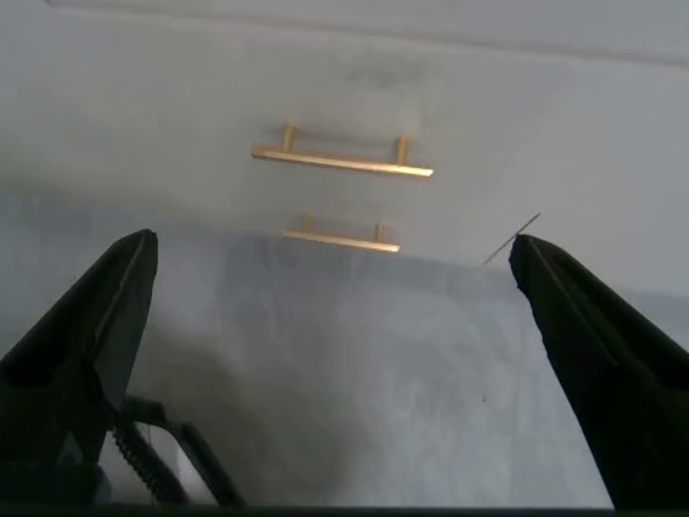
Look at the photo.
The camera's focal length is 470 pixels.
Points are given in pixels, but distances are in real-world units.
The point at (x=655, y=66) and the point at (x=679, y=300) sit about 630 millimetres from each other.
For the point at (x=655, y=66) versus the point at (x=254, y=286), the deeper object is the point at (x=254, y=286).
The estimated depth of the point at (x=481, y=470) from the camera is 734 millimetres.
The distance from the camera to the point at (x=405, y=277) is 792 millimetres.
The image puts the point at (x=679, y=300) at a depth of 792 millimetres.
